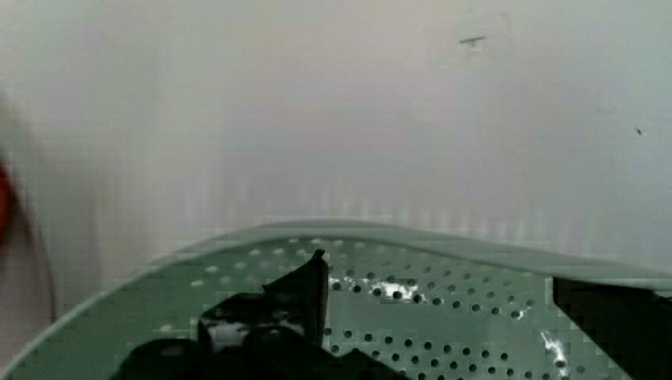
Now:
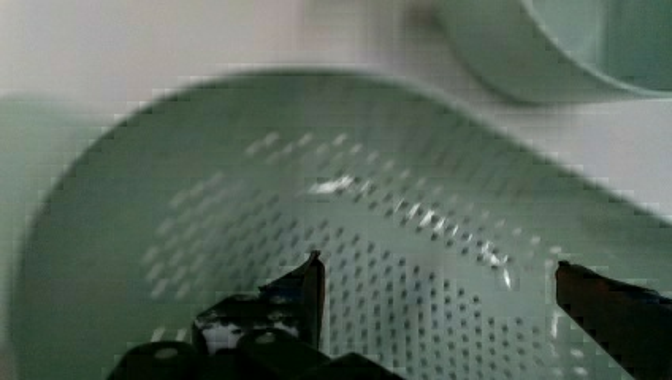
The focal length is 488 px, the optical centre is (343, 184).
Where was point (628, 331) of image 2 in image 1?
on the gripper
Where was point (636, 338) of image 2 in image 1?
on the gripper
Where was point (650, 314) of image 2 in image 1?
on the gripper
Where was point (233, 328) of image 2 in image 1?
on the gripper
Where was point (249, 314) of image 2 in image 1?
on the gripper
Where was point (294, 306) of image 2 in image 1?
on the gripper
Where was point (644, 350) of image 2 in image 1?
on the gripper
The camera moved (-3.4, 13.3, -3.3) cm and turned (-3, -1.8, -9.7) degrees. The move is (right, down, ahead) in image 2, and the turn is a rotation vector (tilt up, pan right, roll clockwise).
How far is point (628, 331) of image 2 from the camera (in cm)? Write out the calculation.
Same point in image 1: it moves with the camera, so can't triangulate
Depth by eye ≈ 12.6 cm
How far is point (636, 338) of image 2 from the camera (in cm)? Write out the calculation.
Same point in image 1: it moves with the camera, so can't triangulate
Depth by eye ≈ 12.4 cm
